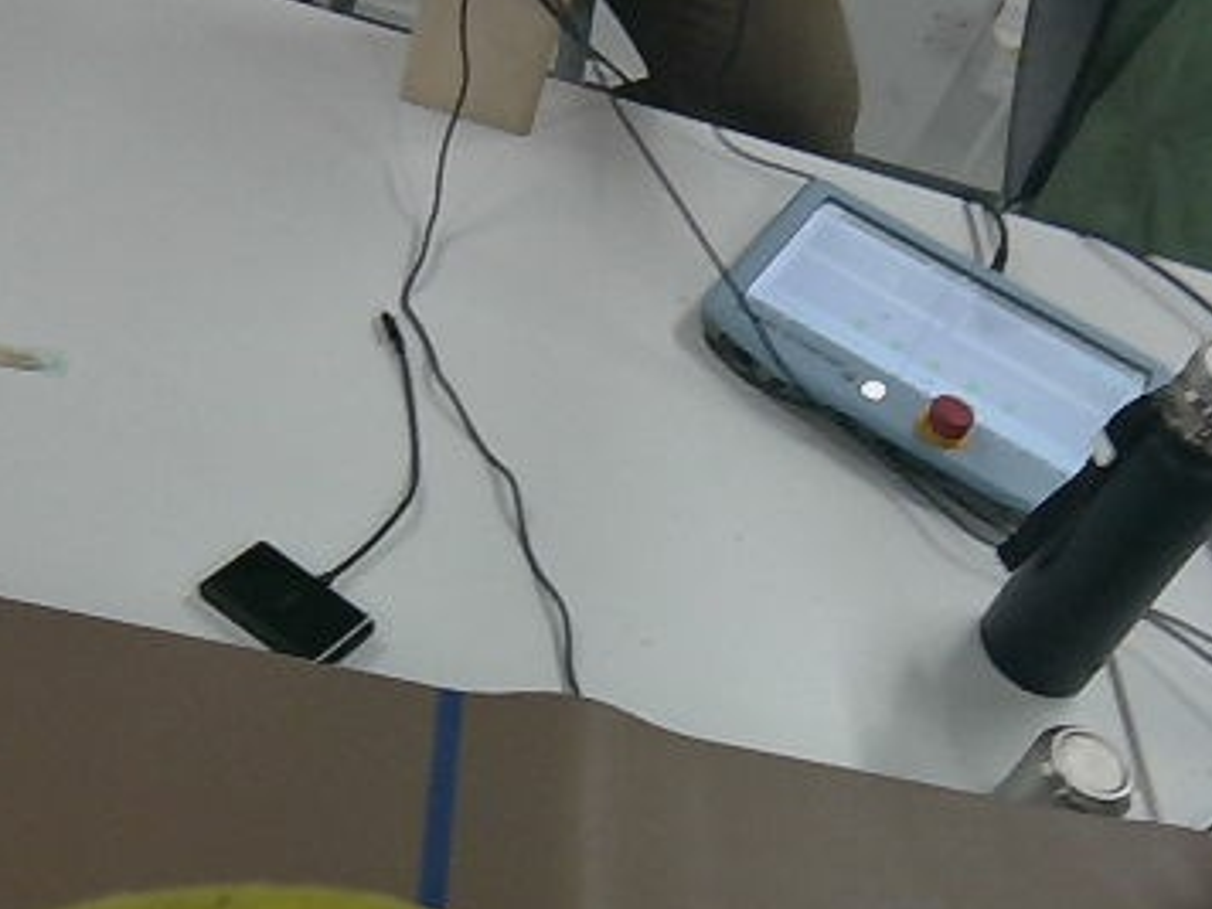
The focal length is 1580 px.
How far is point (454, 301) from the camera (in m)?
0.960
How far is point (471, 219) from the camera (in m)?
1.019
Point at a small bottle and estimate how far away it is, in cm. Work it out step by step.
Pixel: (1118, 529)
Edge pixels: (1081, 471), (1186, 557)
Size in pixels = sqrt((1186 - 1081)^2 + (557 - 471)^2) = 136 px
Actual size: about 7.1 cm
Depth = focal length * actual size / size in pixels = 1580 * 7.1 / 136 = 82.5 cm
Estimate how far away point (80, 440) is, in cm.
78.8
